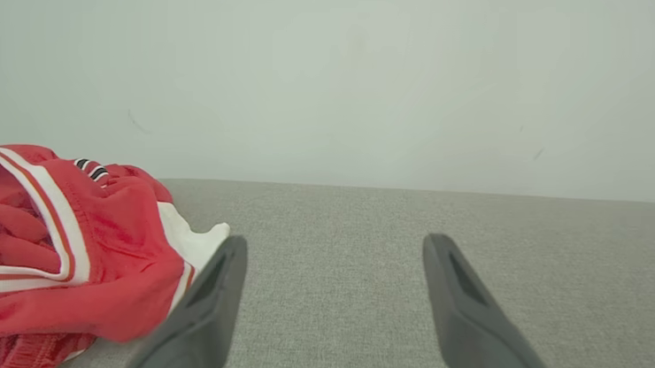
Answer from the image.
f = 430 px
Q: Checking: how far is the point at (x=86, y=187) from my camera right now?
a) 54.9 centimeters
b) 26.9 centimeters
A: b
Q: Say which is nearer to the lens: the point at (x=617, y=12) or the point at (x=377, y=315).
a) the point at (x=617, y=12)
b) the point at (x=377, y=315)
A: b
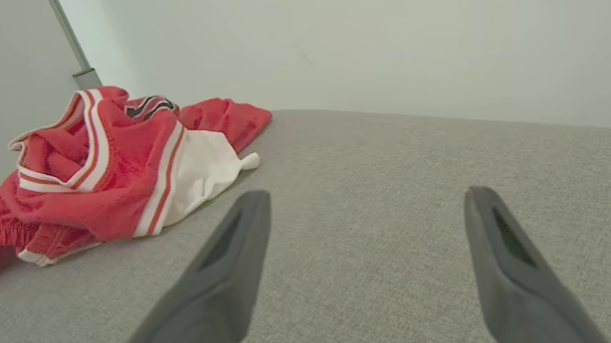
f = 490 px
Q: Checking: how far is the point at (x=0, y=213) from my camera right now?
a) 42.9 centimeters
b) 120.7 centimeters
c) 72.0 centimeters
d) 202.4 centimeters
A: a
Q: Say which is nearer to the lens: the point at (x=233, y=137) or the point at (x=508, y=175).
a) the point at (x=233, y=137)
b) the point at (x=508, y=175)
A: b
